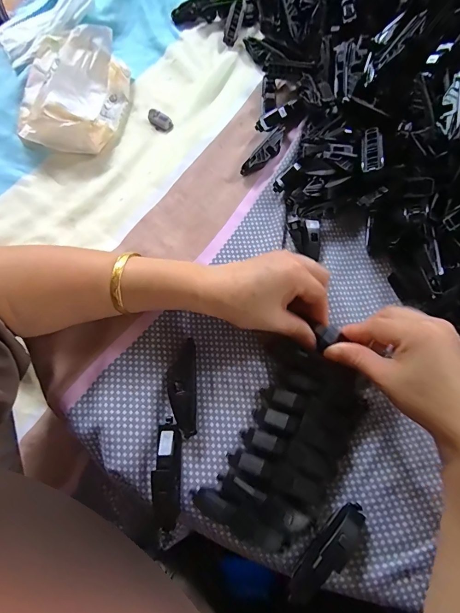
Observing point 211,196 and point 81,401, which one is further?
point 211,196

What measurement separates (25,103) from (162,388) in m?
0.372

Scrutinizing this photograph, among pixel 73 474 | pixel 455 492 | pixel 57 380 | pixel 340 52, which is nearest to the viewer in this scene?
pixel 455 492

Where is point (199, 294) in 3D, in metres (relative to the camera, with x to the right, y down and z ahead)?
(-0.024, -0.009, 0.264)

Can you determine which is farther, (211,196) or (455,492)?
(211,196)

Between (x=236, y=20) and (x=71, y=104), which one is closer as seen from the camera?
(x=71, y=104)

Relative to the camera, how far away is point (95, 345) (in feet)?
0.984

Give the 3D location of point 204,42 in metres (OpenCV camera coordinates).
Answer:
(-0.036, -0.368, 0.465)

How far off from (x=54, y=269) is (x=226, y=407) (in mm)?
182

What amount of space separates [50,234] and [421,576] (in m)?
0.441

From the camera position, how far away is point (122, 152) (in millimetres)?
392

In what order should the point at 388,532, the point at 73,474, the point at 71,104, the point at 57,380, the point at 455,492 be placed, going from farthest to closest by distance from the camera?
the point at 71,104 > the point at 73,474 > the point at 57,380 > the point at 388,532 > the point at 455,492

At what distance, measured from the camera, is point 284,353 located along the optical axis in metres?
0.302

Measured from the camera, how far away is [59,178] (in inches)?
14.72

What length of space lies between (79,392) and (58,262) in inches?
4.40

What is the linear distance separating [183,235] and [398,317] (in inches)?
8.47

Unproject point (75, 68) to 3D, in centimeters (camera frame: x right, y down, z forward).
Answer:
(-18.1, -27.9, 39.2)

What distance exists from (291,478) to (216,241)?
0.228m

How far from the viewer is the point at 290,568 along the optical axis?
25.2cm

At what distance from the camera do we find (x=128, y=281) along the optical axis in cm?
26.7

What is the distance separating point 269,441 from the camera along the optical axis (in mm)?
268

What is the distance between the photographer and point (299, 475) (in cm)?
25.6

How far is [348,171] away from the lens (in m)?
0.344
